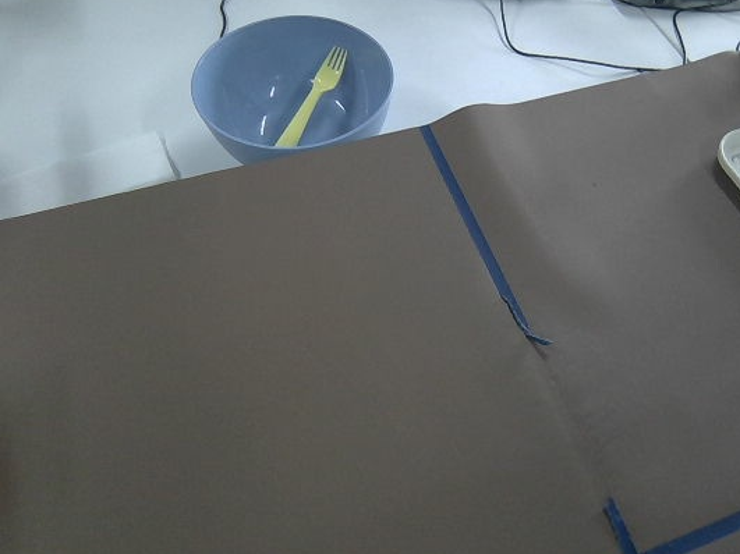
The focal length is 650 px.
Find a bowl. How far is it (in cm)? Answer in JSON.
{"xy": [252, 78], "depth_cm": 68.3}
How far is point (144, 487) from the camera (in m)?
0.41
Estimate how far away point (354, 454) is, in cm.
42.7
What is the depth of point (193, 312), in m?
0.48
